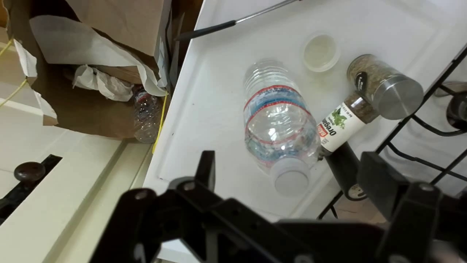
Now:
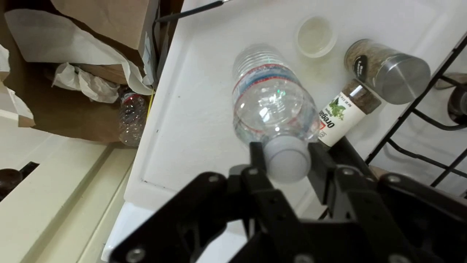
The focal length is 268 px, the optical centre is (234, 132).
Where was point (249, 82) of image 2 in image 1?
[259, 104]
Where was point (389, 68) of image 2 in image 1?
[386, 88]
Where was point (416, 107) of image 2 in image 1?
[416, 113]
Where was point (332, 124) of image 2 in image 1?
[334, 132]
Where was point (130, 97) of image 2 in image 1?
[144, 96]
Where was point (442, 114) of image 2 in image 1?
[441, 119]
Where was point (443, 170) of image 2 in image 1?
[440, 172]
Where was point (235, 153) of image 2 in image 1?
[244, 156]
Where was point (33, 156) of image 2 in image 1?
[53, 149]
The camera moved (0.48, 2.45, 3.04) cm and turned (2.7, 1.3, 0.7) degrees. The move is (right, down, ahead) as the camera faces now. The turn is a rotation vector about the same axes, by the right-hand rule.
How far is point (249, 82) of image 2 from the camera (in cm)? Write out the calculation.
In image 1: (259, 104)
Lens distortion: small
With the camera's turn undone = (259, 104) rotated by (-2.7, -1.3, -0.7) degrees = (253, 116)
Parallax in y = 116 - 82 = 34 px
Pixels from centre = 116 - 132 = -16 px
Depth = (focal length × move down - pixels from centre × move ahead) / parallax = (268 × 2.45 - (-16) × 3.04) / 34 = (656.6 - (-48.64)) / 34 = 705.24 / 34 = 20.7 cm
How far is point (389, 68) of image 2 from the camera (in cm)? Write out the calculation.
In image 1: (386, 88)
Lens distortion: small
With the camera's turn undone = (386, 88) rotated by (-2.7, -1.3, -0.7) degrees = (377, 100)
Parallax in y = 100 - 68 = 32 px
Pixels from centre = 100 - 132 = -32 px
Depth = (focal length × move down - pixels from centre × move ahead) / parallax = (268 × 2.45 - (-32) × 3.04) / 32 = (656.6 - (-97.28)) / 32 = 753.88 / 32 = 23.6 cm
